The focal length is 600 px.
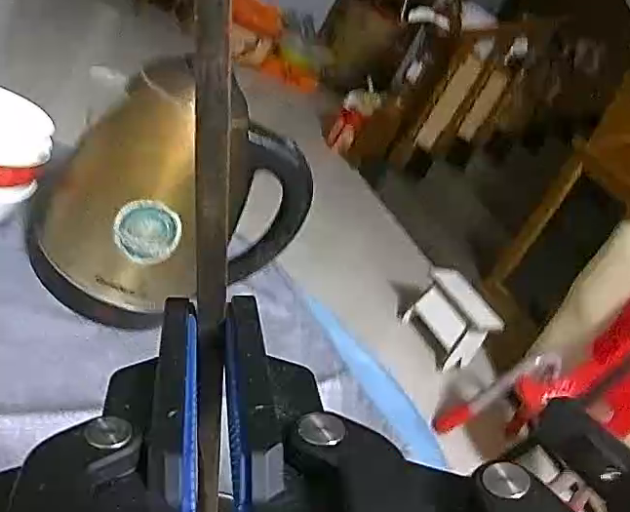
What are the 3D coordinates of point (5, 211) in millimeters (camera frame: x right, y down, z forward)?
(-252, -32, 444)

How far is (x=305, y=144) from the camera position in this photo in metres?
3.282

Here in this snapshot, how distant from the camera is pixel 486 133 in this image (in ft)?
11.425

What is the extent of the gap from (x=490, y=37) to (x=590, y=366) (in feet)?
6.664

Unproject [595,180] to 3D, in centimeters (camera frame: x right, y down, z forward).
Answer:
(111.2, -24.9, 216.7)

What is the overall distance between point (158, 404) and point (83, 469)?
1.7 cm

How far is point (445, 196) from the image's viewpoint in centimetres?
315.5

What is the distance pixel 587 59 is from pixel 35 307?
12.688ft

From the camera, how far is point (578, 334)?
180.8 cm

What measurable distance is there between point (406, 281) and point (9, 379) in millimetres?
2172

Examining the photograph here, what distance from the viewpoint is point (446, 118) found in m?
3.283

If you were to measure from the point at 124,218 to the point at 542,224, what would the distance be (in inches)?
83.62

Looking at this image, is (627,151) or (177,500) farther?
(627,151)

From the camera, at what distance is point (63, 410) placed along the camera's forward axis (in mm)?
381

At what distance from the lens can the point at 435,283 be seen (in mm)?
2103

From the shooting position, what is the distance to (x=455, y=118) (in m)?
3.314

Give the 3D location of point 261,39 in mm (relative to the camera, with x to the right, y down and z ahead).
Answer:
(-354, -1533, 4064)

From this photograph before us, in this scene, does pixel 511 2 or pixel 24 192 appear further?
pixel 511 2

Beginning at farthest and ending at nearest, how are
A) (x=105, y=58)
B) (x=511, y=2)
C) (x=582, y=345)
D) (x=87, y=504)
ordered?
(x=511, y=2), (x=105, y=58), (x=582, y=345), (x=87, y=504)

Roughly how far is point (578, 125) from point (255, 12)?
2.361 metres

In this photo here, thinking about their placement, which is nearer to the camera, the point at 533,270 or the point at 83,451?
the point at 83,451

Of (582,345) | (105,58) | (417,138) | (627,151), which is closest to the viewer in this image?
(582,345)

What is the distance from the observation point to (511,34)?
3114mm
